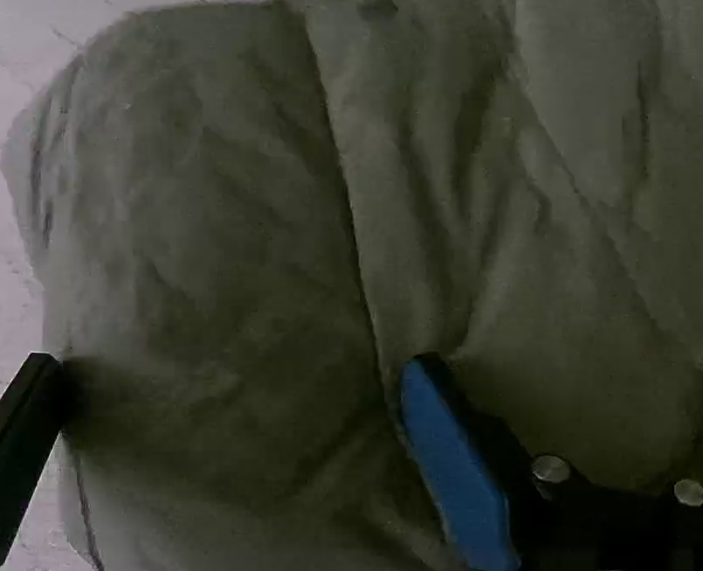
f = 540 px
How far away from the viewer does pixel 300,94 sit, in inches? 5.7 inches.
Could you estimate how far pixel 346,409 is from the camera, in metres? 0.117 metres.
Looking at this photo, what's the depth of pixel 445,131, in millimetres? 145 millimetres.
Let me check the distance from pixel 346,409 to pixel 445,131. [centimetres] 8.0 centimetres.
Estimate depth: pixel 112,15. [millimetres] 248 millimetres.
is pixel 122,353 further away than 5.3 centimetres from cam Yep.
